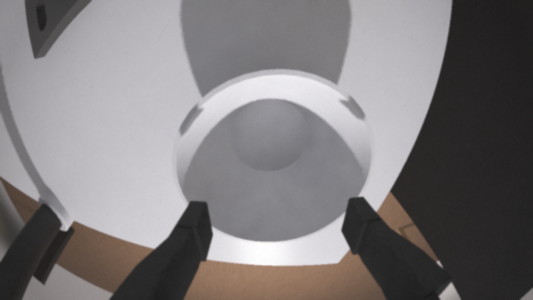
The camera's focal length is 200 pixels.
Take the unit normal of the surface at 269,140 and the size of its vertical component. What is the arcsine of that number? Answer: ~90°
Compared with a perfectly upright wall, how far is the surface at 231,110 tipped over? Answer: ~32°
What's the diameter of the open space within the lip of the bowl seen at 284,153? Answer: ~0.130 meters
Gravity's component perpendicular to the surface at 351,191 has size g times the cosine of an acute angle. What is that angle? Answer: ~81°
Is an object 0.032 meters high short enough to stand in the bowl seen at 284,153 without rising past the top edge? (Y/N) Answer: Y
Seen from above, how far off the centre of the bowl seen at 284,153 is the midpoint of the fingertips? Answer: ~0.010 meters
